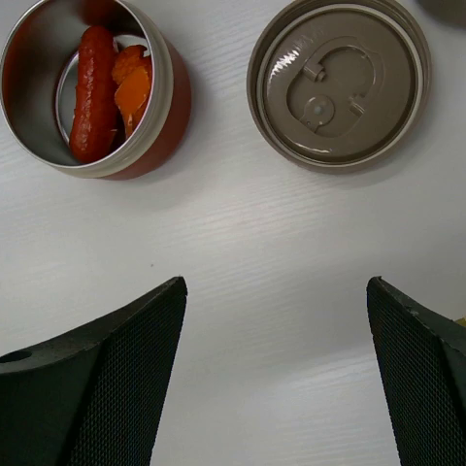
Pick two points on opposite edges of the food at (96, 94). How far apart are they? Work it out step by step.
True size: about 2.5 cm
Edges: (76, 93), (114, 96)
Size in the image = sqrt((114 - 76)^2 + (96 - 93)^2) = 38 px
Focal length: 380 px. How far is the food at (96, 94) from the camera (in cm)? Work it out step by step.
Depth = focal length * true size / size in the image = 380 * 2.5 / 38 = 25.0 cm
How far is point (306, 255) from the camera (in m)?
0.263
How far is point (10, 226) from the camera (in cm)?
30.6
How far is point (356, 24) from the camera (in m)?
0.245
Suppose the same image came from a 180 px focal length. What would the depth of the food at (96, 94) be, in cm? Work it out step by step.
Depth = focal length * true size / size in the image = 180 * 2.5 / 38 = 11.8 cm
